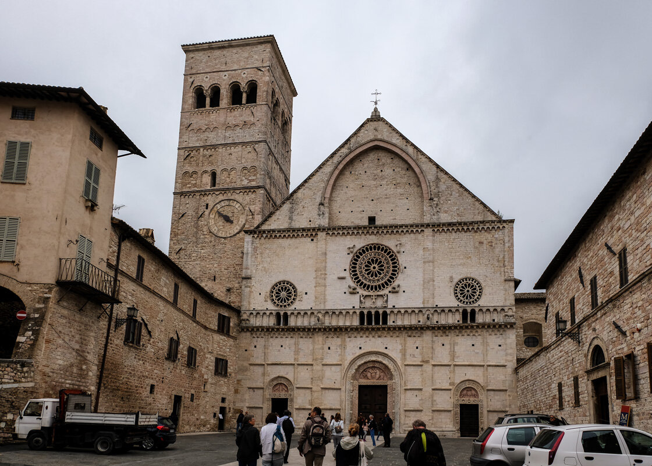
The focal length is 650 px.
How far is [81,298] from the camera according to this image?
2241 cm

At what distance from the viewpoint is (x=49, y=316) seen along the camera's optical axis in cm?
2050

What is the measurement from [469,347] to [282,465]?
81.2 feet

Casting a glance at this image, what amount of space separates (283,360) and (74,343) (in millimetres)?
17179

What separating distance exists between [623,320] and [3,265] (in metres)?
18.9

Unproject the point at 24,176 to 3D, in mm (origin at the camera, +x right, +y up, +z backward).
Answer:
(-10221, 1922, -22016)

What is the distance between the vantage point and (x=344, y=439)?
12016 mm

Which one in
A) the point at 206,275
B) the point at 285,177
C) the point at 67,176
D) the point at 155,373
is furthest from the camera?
the point at 285,177

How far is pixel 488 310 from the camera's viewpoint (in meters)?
35.9

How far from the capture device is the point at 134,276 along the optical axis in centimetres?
2667

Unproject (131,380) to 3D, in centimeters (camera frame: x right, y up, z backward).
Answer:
(-781, -591, -2616)

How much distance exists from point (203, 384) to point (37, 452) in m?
16.7

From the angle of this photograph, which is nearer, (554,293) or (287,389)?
(554,293)

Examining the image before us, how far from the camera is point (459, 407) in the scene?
115ft

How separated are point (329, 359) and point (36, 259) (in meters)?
19.7

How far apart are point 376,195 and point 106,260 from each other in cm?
1938

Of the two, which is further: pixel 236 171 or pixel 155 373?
pixel 236 171

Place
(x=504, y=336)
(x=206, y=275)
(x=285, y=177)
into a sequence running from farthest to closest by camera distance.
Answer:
(x=285, y=177) > (x=206, y=275) > (x=504, y=336)

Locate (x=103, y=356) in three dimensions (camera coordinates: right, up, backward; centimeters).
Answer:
(-820, -454, -2395)

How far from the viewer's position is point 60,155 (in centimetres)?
2223

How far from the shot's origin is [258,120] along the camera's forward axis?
148 feet

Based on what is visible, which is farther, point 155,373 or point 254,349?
point 254,349

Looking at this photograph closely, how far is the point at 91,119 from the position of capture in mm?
23781
